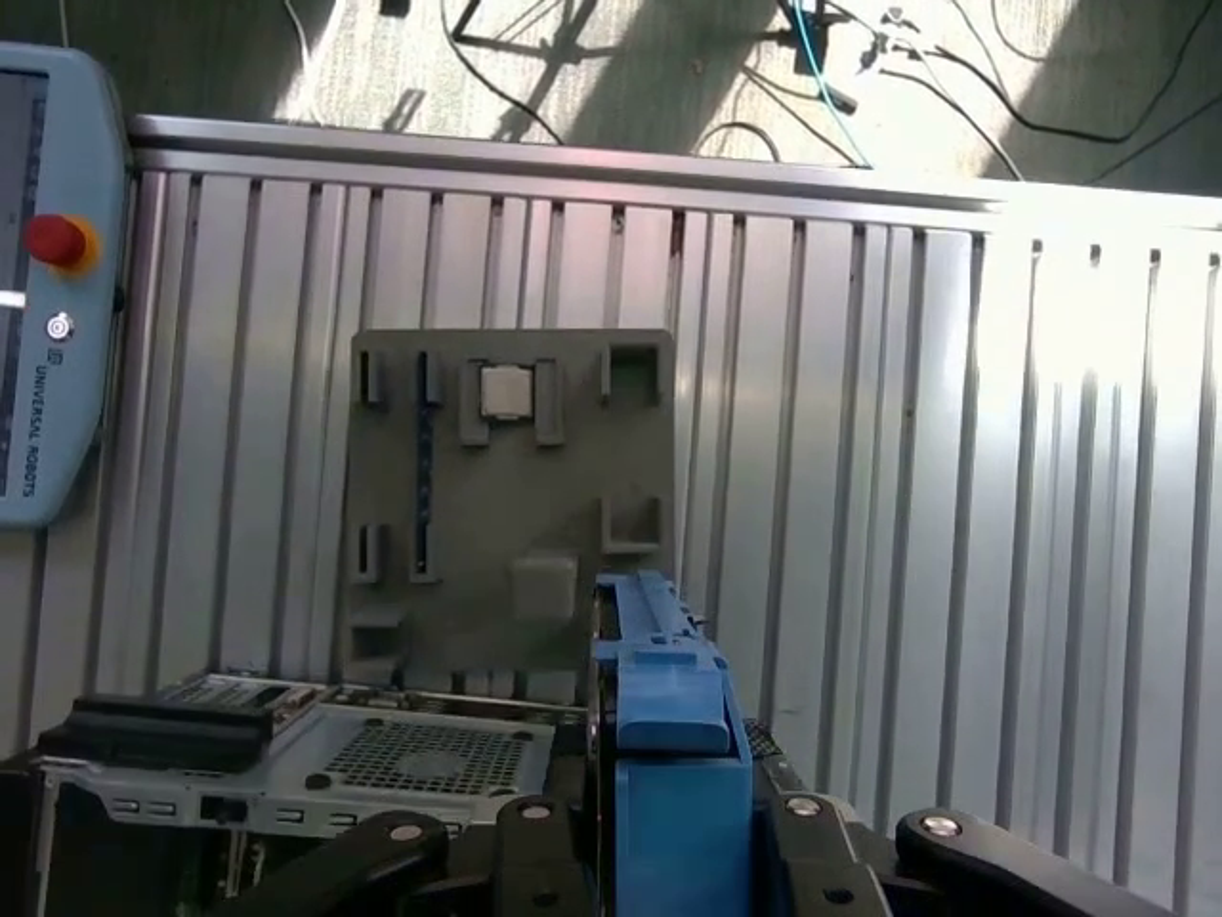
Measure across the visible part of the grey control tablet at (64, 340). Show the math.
True size ≈ 28.1 cm
Edges: (64, 48), (64, 503)
Apparent size = 503 − 48 = 455 px
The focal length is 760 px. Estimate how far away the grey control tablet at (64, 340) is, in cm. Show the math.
Depth = focal length × true size ÷ apparent size = 760 × 28.1 ÷ 455 = 46.9 cm
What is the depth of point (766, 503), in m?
0.494
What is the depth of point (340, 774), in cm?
33.9
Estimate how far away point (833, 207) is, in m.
0.499
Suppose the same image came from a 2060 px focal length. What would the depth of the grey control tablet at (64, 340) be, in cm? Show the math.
Depth = focal length × true size ÷ apparent size = 2060 × 28.1 ÷ 455 = 127.2 cm
